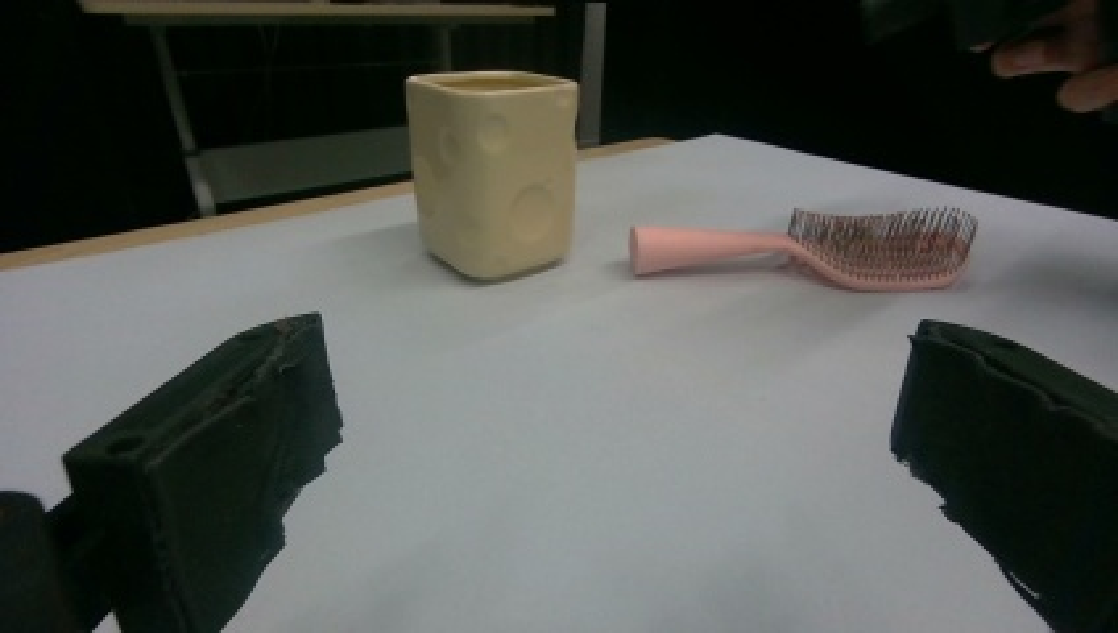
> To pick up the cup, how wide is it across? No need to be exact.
Approximately 4 inches.
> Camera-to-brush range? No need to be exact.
Approximately 14 inches.
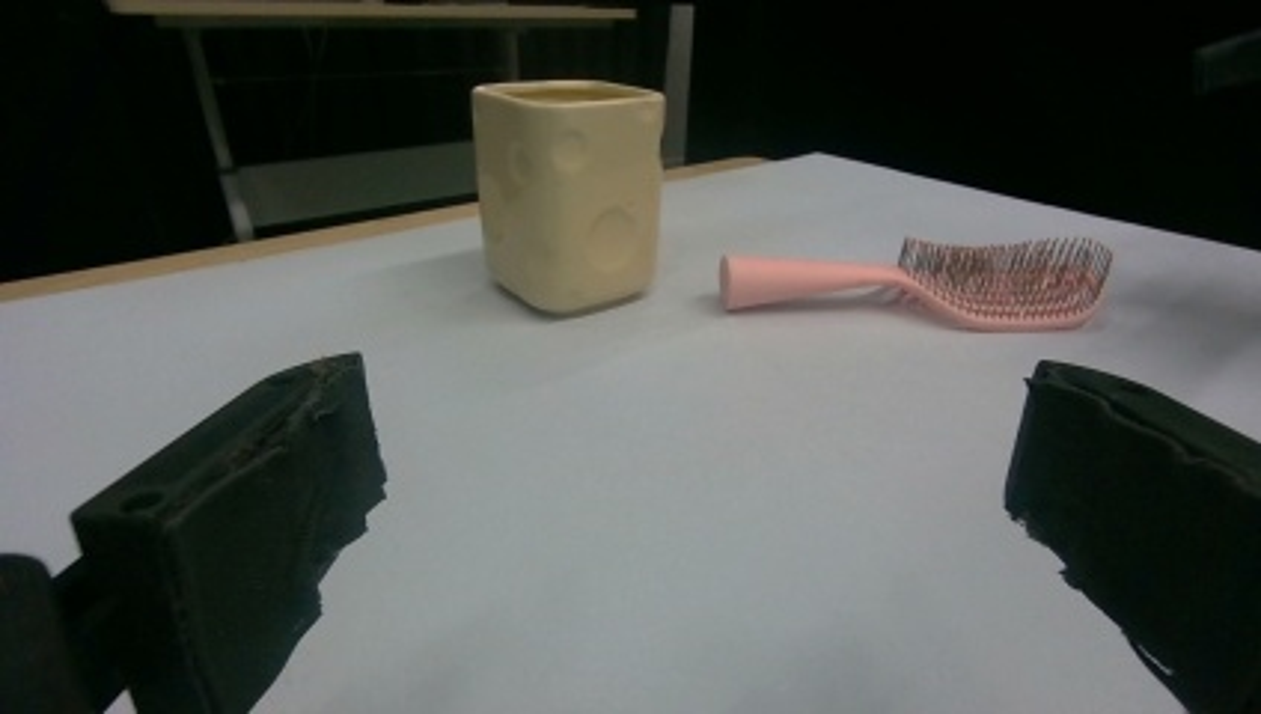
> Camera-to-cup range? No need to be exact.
Approximately 12 inches.
